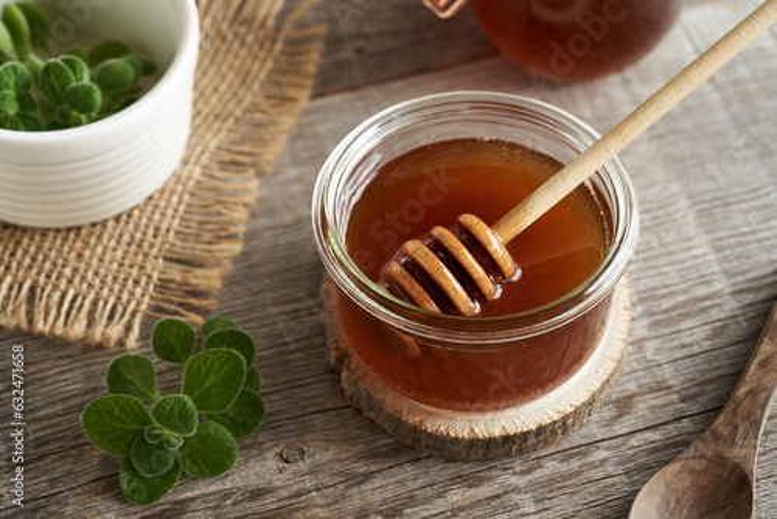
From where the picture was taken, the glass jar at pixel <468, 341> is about forty-two centimetres away.
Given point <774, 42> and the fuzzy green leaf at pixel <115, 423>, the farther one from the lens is point <774, 42>.
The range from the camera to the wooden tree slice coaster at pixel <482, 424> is forty-five centimetres.
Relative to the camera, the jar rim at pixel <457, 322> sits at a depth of forty-two centimetres.
